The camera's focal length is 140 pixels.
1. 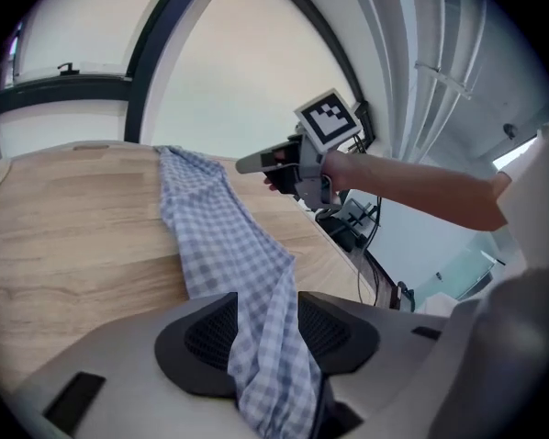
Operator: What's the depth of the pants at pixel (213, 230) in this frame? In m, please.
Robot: Roughly 0.223 m.
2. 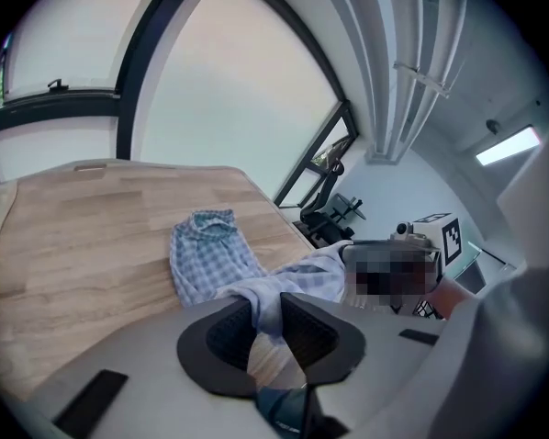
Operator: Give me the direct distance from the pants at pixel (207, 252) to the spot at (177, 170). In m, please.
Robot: About 0.390 m.
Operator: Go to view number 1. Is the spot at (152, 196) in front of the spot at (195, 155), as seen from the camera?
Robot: Yes.
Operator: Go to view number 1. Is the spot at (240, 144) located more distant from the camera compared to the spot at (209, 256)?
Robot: Yes.
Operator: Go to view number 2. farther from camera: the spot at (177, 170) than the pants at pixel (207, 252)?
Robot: Yes.
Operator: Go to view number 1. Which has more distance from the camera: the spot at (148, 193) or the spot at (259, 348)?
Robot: Farther: the spot at (148, 193)
